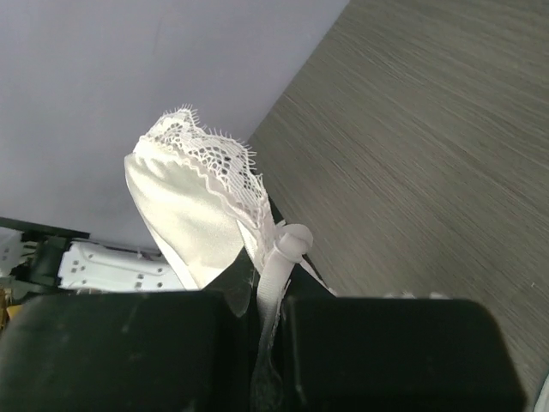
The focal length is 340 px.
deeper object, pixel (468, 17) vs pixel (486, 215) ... Pixel (468, 17).
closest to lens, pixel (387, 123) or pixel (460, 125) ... Pixel (460, 125).
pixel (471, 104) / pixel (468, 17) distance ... 11.5 cm.
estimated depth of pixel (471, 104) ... 37.2 cm.
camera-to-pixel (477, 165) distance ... 35.3 cm.
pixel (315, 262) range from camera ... 46.9 cm.
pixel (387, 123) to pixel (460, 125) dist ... 9.2 cm.
